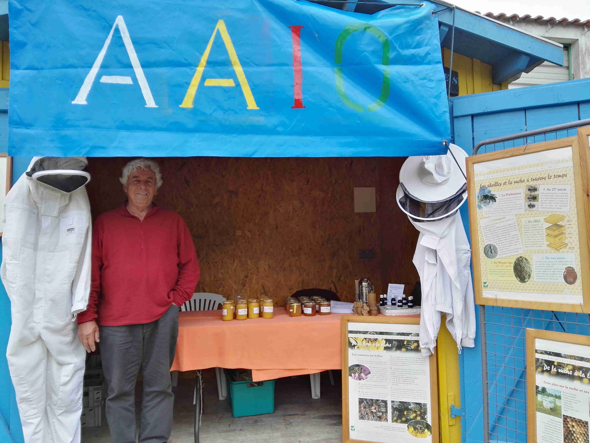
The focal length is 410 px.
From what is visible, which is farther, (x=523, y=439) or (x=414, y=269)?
(x=414, y=269)

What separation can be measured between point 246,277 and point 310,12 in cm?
292

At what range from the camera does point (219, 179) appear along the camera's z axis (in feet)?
14.7

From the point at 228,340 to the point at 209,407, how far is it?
1.01 meters

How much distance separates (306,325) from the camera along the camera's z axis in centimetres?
303

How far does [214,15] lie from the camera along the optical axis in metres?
2.15

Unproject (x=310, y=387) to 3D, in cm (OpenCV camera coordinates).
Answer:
(15, 160, 392)

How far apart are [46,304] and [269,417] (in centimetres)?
194

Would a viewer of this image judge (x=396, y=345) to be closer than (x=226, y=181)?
Yes

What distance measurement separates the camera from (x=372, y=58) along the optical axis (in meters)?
2.21

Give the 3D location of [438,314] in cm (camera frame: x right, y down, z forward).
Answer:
(93, 60, 264)

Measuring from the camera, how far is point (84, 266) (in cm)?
246

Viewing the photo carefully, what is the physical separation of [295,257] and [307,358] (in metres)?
1.65

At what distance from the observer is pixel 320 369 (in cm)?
301

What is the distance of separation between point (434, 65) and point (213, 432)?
2.96 metres

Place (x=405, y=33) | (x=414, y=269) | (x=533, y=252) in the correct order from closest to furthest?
(x=533, y=252) < (x=405, y=33) < (x=414, y=269)

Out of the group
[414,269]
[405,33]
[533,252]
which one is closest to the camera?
[533,252]

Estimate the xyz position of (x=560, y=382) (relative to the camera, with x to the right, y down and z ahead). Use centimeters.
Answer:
(115, 69, 175)

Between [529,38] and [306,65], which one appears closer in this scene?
[306,65]

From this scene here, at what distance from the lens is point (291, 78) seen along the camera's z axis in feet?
7.10

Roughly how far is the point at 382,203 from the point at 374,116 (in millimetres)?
2569

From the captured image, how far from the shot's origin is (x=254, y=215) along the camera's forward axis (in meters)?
4.51

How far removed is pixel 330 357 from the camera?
9.86ft
